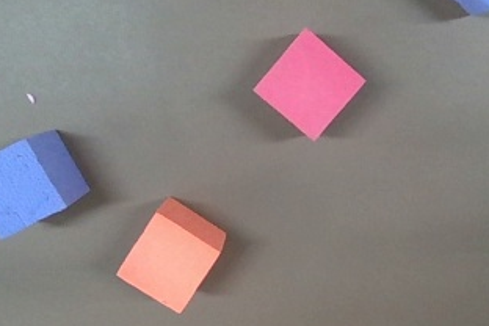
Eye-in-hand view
Q1. Considering only width, is the orange block at (176,251) narrow enough to pass between fingers opened to 0.042 m? (yes/no)
A1. no

Q2. The orange block at (176,251) is where the pink block at (309,85) has to end up. Which way does it move, left or right?
A2. left

Q3. Is the pink block at (309,85) narrow enough to grasp if the fingers open to 0.1 m? (yes/no)
A3. yes

Q4. To reach the orange block at (176,251), which vertical direction in the picture must the pink block at (309,85) travel?
A4. down

